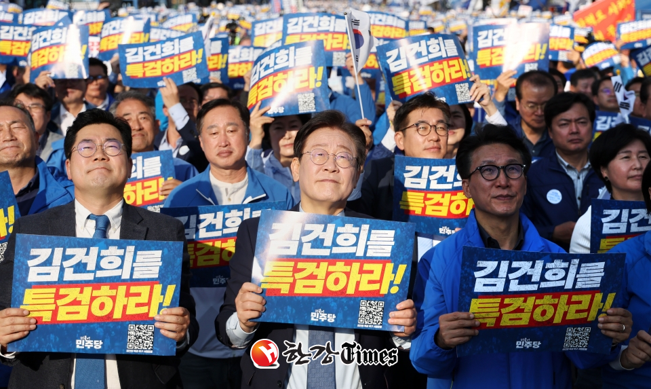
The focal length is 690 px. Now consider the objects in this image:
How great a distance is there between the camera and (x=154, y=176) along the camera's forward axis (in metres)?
5.18

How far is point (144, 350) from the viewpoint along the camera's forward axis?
3.10 metres

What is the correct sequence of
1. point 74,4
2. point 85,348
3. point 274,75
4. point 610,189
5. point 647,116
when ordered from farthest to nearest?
point 74,4
point 647,116
point 274,75
point 610,189
point 85,348

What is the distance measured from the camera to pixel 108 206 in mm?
3482

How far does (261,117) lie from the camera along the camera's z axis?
5816 mm

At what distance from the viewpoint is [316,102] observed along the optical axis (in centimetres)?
583

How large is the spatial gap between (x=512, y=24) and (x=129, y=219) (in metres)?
5.91

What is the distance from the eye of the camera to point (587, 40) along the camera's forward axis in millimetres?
12852

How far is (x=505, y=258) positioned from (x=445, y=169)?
1.64 meters

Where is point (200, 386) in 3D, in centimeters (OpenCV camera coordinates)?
(-83, 127, 456)

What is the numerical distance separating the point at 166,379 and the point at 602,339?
2.06 metres

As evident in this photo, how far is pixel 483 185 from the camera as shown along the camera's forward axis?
3463 mm

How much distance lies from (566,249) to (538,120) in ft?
6.73

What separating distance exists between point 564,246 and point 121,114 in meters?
3.83

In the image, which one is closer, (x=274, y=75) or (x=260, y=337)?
(x=260, y=337)

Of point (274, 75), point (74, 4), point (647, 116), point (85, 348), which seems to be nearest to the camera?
point (85, 348)

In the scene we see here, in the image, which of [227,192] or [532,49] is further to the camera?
[532,49]

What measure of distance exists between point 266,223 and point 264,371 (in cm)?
70

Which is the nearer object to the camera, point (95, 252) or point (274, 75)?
point (95, 252)

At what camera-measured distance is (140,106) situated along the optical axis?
19.8 feet

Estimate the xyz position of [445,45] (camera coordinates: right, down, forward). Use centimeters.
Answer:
(103, -128, 591)

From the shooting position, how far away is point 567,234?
4.96 m

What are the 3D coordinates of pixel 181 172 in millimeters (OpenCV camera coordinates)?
(-1203, -181, 5750)
